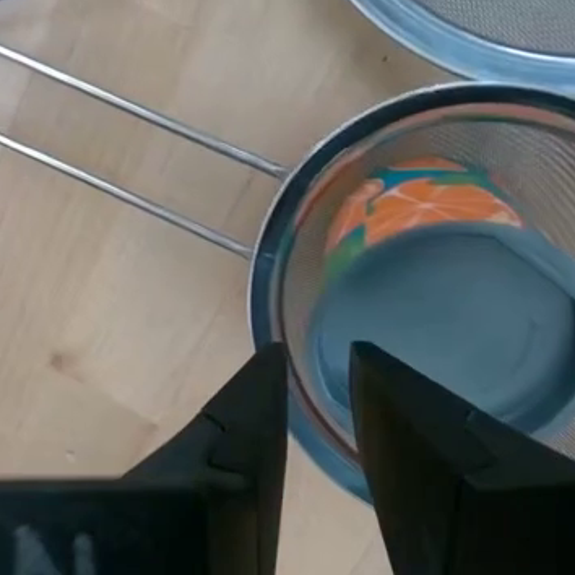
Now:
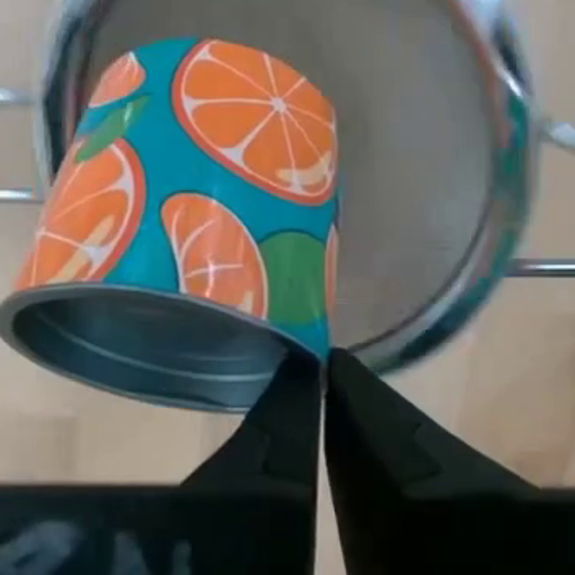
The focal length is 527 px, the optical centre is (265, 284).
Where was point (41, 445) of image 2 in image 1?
[114, 436]
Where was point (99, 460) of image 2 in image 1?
hidden
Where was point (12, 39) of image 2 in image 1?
[264, 108]
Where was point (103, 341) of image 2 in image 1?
hidden
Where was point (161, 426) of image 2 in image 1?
hidden
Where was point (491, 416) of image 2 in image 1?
out of view
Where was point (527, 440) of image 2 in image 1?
out of view
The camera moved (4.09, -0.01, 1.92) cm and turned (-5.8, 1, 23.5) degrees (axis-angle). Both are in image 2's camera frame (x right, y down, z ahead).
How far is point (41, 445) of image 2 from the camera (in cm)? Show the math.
Same point in image 1: (114, 436)
Lens distortion: small
Without the rotation = (114, 436) rotated by (5.8, -1, -23.5) degrees = (170, 429)
Disparity in x = 170 - 41 = 129 px
Pixels from centre = 170 - 265 = -95 px
Depth = (focal length · move right - pixels from centre · move ahead) / disparity = (527 · 4.09 - (-95) · 1.92) / 129 = (2155.43 - (-182.4)) / 129 = 2337.83 / 129 = 18.1 cm
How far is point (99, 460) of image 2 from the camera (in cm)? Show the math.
Same point in image 1: hidden, so can't triangulate
Depth by eye ≈ 18.3 cm
